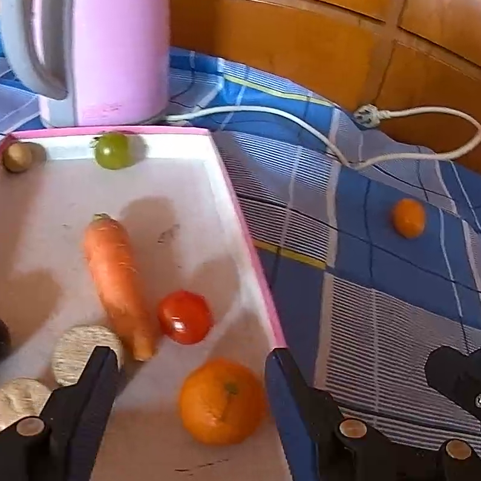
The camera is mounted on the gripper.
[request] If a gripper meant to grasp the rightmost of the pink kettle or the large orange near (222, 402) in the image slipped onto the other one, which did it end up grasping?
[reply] the pink kettle
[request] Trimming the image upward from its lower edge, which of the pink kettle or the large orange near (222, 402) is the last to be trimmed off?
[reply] the pink kettle
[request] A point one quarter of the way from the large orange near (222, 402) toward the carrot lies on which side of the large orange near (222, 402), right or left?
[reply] left
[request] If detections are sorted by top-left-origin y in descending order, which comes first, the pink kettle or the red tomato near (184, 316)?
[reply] the red tomato
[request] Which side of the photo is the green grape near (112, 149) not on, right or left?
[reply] right
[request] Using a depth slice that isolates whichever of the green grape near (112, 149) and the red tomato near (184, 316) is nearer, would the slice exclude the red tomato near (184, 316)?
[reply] no
